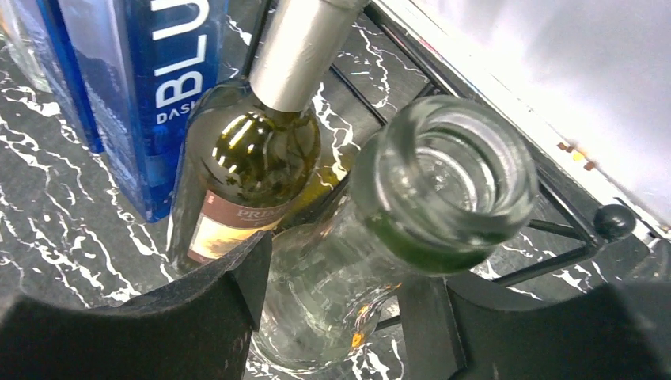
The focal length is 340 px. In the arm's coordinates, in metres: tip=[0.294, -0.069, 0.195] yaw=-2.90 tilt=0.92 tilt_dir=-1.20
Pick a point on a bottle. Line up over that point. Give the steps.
Bottle: at (252, 146)
Where the gripper would land: (358, 217)
Offset right in the picture ≈ -0.033 m
Offset up in the picture ≈ 0.041 m
Picture right, in the arm's axes = (cos(yaw), sin(yaw)) = (cos(-2.90), sin(-2.90)) = (-0.971, -0.239)
Picture up, in the arm's axes = (-sin(yaw), cos(yaw)) = (0.239, -0.971)
Move = offset right × picture right + offset up × picture up = -0.033 × (-0.971, -0.239) + 0.041 × (0.239, -0.971) = (0.042, -0.032) m
Target = tip + move = (0.294, -0.069) + (0.042, -0.032) = (0.336, -0.101) m
Distance to move = √(0.042² + (-0.032)²) = 0.053 m
Lined up before the move (within 0.02 m)? 0.053 ≥ 0.02, so no
